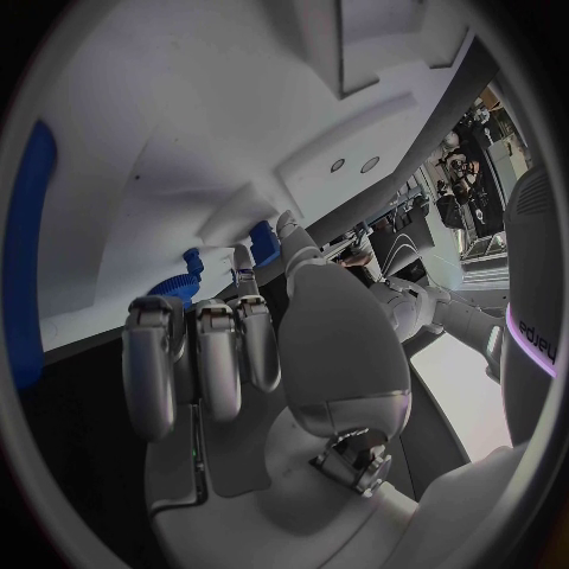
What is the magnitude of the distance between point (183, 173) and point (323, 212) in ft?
0.621

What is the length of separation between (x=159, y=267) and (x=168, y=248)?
0.024 metres

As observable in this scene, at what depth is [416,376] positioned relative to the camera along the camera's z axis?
1544 mm

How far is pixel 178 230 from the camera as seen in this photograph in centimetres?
8.5

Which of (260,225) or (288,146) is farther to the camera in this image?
(260,225)

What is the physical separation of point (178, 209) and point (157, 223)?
0.52 inches

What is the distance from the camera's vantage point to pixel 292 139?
70 millimetres

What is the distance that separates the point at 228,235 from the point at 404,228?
156.7 centimetres

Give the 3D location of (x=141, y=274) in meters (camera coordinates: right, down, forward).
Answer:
(-0.105, -0.006, 0.094)

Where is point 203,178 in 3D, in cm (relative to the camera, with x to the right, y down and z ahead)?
(-3.6, -4.0, 6.3)

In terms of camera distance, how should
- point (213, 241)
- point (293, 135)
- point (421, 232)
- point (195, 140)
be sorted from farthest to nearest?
point (421, 232), point (213, 241), point (293, 135), point (195, 140)

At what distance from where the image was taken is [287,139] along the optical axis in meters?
0.068

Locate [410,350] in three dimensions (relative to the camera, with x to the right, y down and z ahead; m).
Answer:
(2.078, 0.836, 1.955)

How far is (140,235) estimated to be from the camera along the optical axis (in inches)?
2.52

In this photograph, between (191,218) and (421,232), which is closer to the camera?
(191,218)

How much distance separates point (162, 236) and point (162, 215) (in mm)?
18

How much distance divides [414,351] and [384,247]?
1752 millimetres

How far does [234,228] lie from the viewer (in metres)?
0.120

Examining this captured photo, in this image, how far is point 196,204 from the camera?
75mm

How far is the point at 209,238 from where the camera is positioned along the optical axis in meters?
0.109

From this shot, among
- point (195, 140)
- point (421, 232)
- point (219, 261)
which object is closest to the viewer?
point (195, 140)

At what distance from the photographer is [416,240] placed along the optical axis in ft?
3.533

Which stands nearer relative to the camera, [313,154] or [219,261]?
[313,154]
